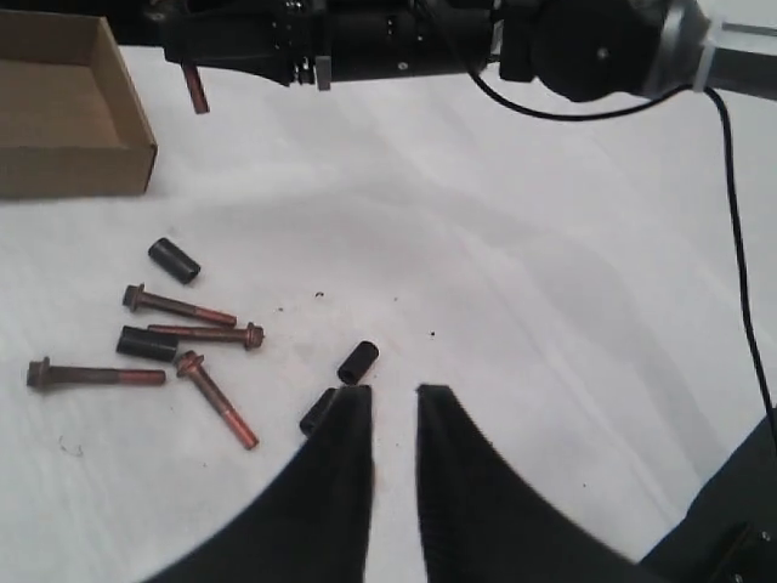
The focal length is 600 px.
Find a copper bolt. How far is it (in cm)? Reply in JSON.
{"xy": [190, 363], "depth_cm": 38.5}
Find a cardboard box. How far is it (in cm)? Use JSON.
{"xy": [85, 120], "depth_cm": 47.9}
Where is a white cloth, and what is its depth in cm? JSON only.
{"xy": [562, 254], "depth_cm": 68.6}
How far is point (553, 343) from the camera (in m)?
0.582
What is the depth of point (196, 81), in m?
0.331
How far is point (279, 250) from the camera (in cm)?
49.5
